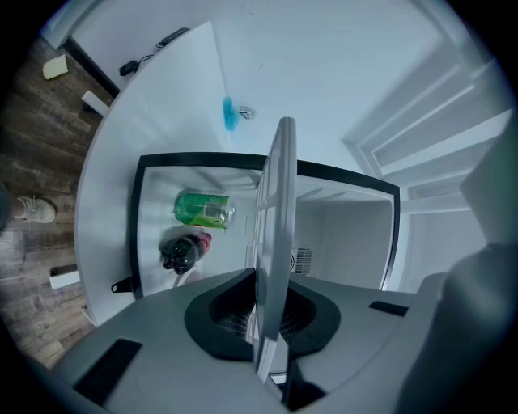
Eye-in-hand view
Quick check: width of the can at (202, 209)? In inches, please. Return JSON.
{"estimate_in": 2.4}
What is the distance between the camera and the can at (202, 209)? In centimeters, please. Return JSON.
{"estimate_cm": 20.7}
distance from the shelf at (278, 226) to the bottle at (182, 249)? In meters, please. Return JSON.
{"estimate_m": 0.188}
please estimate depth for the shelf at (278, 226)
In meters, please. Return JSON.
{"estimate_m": 0.061}
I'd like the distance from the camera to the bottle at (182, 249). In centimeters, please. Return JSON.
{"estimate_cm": 17.7}
